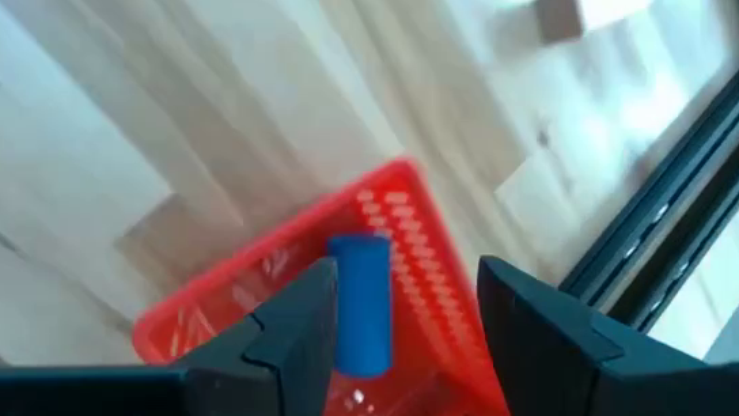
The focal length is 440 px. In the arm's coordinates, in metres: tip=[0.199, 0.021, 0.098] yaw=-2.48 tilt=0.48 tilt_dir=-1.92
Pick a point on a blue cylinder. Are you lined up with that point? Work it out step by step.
Blue cylinder: at (360, 252)
Where the gripper would land: (299, 214)
Gap right in the picture: about 0.020 m
Gap up in the picture: about -0.013 m
Picture right, in the arm's axes = (cos(yaw), sin(yaw)) = (cos(-2.48), sin(-2.48)) = (-0.789, -0.614)
Picture up, in the arm's axes = (-sin(yaw), cos(yaw)) = (0.614, -0.789)
Move = gap right * picture right + gap up * picture up = 0.020 * (-0.789, -0.614) + (-0.013) * (0.614, -0.789) = (-0.024, -0.002) m
Target = tip + move = (0.199, 0.021) + (-0.024, -0.002) = (0.175, 0.019) m
Length of the move = sqrt((-0.024)^2 + (-0.002)^2) = 0.024 m
Lined up (within 0.02 m)? 0.024 >= 0.02, so no
